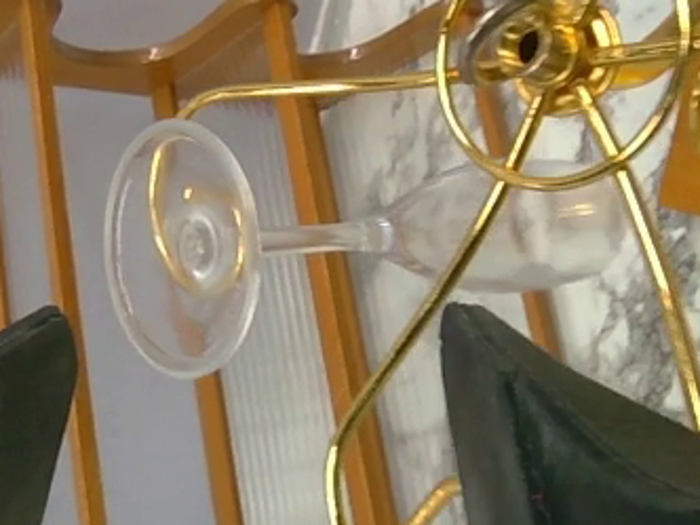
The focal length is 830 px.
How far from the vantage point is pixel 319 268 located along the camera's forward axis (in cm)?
45.2

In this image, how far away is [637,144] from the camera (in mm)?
165

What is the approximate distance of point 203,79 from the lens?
559mm

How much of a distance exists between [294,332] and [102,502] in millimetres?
327

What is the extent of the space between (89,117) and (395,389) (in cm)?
29.9

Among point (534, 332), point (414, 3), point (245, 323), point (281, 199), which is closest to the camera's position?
point (245, 323)

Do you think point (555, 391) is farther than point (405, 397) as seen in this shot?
No

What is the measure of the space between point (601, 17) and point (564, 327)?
38.6cm

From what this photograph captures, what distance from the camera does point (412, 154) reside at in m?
0.61

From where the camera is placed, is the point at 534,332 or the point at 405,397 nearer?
the point at 534,332

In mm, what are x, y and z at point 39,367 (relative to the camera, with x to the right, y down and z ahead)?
(-49, 17, 128)

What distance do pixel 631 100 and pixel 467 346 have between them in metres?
0.40

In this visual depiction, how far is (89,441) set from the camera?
1.241 ft

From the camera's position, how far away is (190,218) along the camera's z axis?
226 millimetres

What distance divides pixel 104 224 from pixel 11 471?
0.49 m

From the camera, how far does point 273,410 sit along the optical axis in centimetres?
70.1

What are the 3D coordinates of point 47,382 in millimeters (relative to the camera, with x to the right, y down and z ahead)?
(-49, 19, 132)

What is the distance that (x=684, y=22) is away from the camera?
15.2 centimetres

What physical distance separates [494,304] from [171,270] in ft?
1.21

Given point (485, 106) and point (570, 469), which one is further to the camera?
point (485, 106)

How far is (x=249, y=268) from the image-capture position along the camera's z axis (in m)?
0.21

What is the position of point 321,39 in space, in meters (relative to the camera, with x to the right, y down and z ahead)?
(-0.024, -0.187, 0.685)

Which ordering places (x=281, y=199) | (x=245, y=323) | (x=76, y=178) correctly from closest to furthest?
(x=245, y=323) → (x=76, y=178) → (x=281, y=199)
